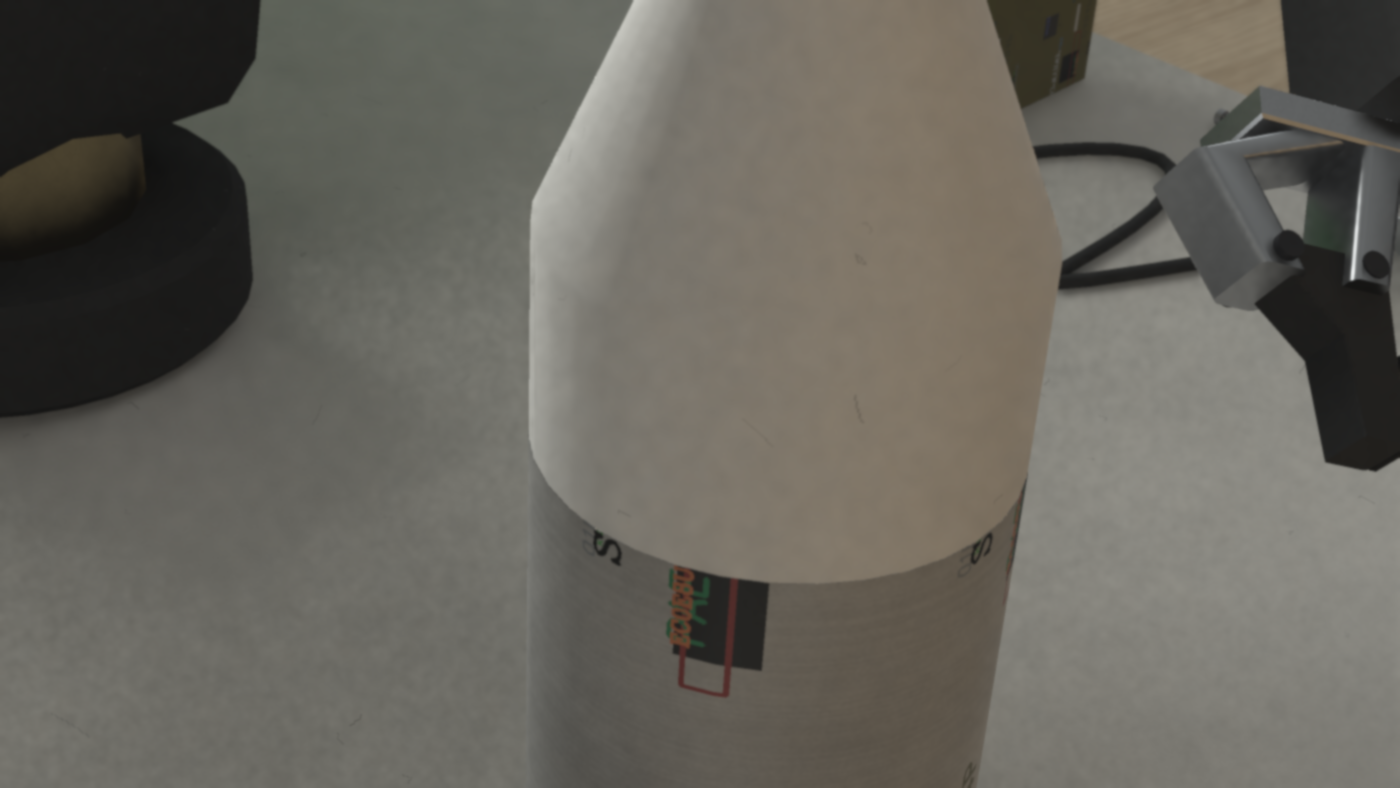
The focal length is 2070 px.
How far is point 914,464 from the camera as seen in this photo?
0.277 m

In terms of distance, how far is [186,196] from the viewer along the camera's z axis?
24.28 inches

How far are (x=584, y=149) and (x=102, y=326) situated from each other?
1.071 ft

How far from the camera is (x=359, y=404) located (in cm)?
59.0

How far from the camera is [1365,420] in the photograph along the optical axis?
0.302 metres

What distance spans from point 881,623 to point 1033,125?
0.511 metres

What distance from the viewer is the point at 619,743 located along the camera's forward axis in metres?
0.308

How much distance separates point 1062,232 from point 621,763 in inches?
16.88

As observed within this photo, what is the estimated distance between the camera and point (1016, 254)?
276mm

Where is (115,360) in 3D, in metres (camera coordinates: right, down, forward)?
(-0.163, -0.009, 0.577)

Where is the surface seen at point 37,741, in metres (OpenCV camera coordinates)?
(-0.149, 0.078, 0.466)

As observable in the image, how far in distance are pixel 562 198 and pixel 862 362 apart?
0.160 feet

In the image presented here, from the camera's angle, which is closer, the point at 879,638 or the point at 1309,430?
the point at 879,638

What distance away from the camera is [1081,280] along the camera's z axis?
0.666 m

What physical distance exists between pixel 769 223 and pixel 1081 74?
1.883ft

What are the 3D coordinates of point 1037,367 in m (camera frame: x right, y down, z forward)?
(0.047, -0.004, 0.290)

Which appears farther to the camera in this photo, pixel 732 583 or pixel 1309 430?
pixel 1309 430

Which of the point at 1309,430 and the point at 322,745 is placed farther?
the point at 1309,430

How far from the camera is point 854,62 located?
0.259 metres

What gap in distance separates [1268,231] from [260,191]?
0.457 meters

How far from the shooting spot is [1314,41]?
1.137ft

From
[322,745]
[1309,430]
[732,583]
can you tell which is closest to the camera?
[732,583]

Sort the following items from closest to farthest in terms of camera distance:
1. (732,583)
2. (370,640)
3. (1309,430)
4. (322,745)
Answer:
(732,583) < (322,745) < (370,640) < (1309,430)
